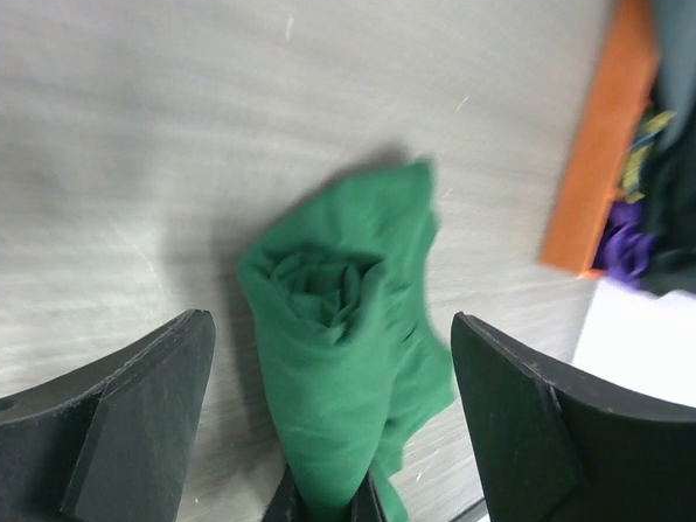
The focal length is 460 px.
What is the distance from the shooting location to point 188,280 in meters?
0.222

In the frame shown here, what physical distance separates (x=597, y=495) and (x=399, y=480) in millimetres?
391

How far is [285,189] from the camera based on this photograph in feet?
0.806

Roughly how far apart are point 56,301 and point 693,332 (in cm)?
72.2

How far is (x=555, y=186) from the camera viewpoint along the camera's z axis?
46.8 centimetres

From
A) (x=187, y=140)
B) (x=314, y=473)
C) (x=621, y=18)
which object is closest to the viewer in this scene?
(x=187, y=140)

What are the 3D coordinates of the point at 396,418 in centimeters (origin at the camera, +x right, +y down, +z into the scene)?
(3.6, 11.8, 34.3)

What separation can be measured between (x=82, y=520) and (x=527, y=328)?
51.7cm

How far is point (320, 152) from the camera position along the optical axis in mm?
255

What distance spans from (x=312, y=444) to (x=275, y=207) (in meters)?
0.124

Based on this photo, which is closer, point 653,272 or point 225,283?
point 225,283

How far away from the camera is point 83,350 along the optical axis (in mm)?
197

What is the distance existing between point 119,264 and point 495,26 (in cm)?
29.8

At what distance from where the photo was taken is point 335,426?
0.753 ft

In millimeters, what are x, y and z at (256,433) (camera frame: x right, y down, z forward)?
(-57, 107, 280)

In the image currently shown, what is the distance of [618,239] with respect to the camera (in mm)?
484

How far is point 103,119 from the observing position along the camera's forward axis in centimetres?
17.8

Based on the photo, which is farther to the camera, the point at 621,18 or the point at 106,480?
the point at 621,18

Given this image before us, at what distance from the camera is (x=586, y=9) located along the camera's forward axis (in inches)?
16.21

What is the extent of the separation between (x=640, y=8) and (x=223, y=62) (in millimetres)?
426

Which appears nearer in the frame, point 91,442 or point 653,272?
point 91,442

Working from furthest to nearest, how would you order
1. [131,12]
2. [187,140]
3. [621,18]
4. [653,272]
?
[653,272] > [621,18] > [187,140] > [131,12]

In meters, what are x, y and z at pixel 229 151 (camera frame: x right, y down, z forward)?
(-0.056, -0.052, 0.218)
